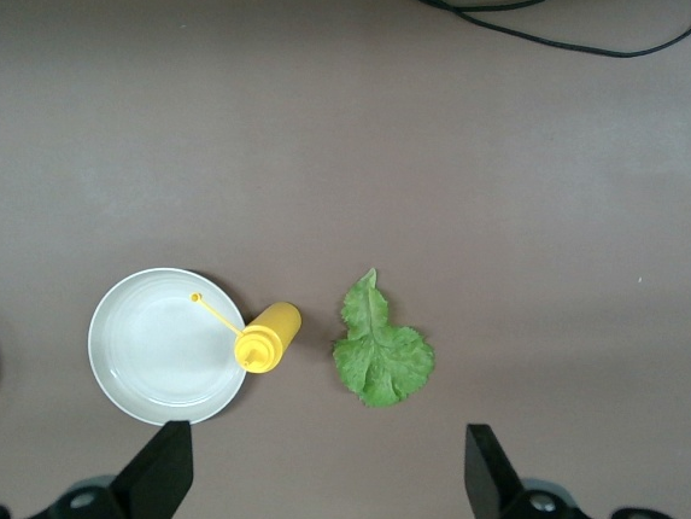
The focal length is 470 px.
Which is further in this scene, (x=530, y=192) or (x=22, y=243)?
(x=22, y=243)

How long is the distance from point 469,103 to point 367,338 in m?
0.311

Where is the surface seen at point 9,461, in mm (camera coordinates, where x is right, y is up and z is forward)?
(-442, -266, 623)

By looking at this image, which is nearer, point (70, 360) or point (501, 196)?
point (501, 196)

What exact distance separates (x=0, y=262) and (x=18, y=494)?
307 millimetres

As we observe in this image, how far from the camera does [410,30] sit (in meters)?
0.555

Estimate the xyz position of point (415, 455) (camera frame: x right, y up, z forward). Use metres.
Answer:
(0.091, -0.254, 0.596)

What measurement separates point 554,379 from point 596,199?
231mm

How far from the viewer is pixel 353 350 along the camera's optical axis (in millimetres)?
572

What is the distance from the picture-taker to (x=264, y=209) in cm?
58.1

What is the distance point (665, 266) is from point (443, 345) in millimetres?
293

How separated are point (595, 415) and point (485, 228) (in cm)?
28.0

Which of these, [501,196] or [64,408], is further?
[64,408]

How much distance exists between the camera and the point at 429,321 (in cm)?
58.2

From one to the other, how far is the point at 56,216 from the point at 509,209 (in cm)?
56.4

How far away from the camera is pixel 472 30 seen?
55.2 centimetres

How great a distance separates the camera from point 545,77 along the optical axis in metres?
0.552

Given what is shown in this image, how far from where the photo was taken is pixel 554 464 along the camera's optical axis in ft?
1.926

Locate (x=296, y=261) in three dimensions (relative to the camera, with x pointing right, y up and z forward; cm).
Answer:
(-6.1, -0.2, 58.4)

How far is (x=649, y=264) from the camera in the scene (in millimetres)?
562

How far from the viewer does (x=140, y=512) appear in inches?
4.60
